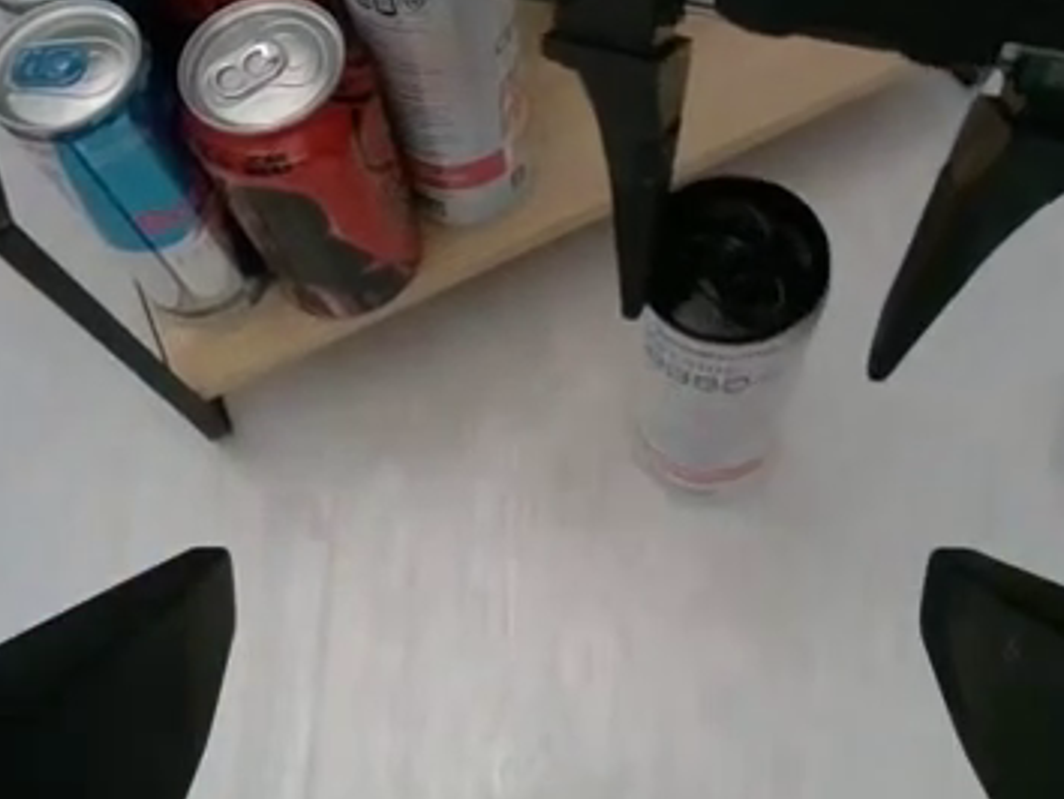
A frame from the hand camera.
Width across the black-topped can at pixel (743, 256), please. Use a full sentence.
The span of the black-topped can at pixel (743, 256) from edge to edge is 4.7 cm.

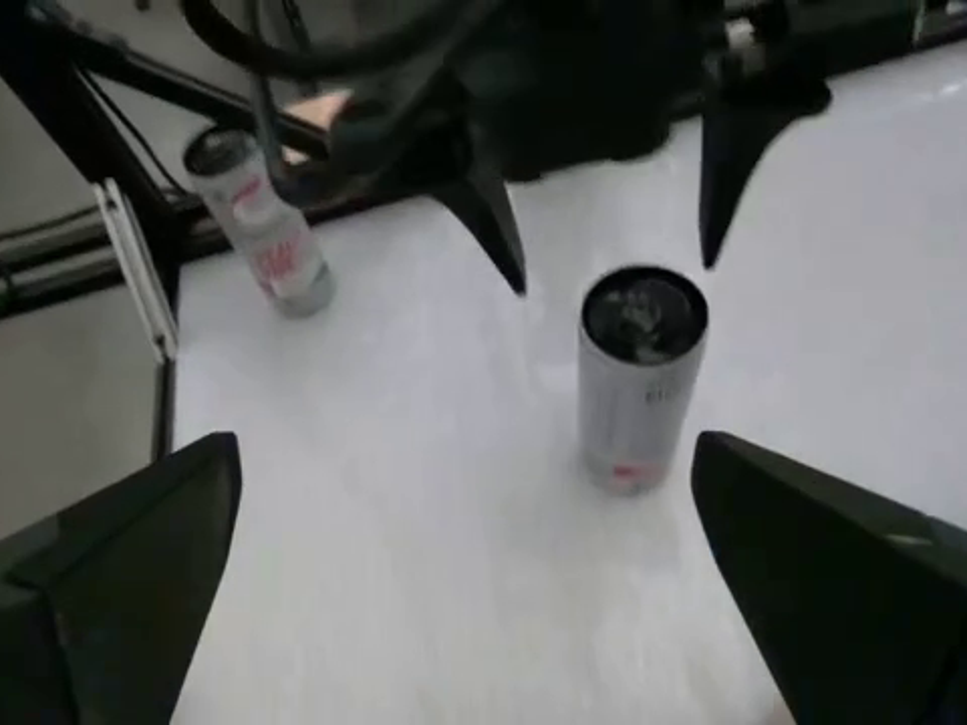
Width across the white canned beverage at pixel (645, 313), please. Use a full sentence.
The span of the white canned beverage at pixel (645, 313) from edge to edge is 5.1 cm.

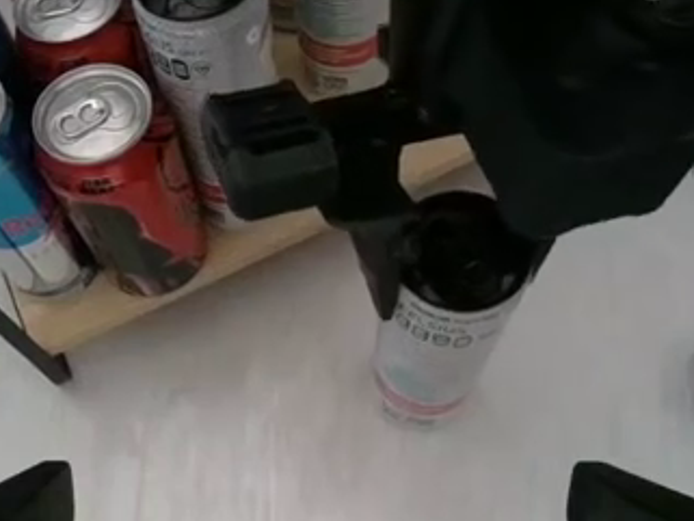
Width across the can at pixel (111, 163), please. Use a full sentence.
The span of the can at pixel (111, 163) from edge to edge is 5.9 cm.

